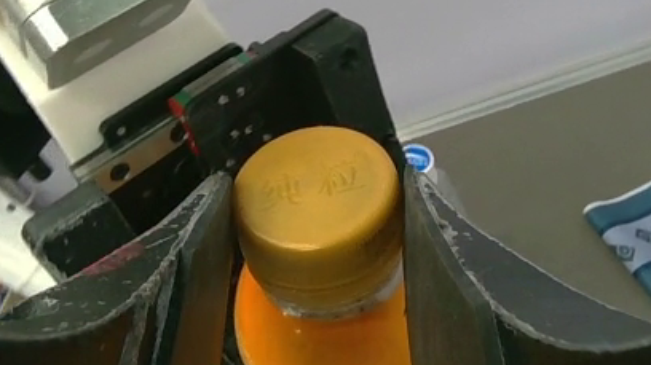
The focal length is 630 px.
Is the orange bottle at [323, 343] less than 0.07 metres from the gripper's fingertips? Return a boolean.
True
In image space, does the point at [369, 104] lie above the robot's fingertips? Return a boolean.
True.
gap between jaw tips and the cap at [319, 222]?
Around 1.7 centimetres to the cap at [319, 222].
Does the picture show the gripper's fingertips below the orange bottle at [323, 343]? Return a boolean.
False.
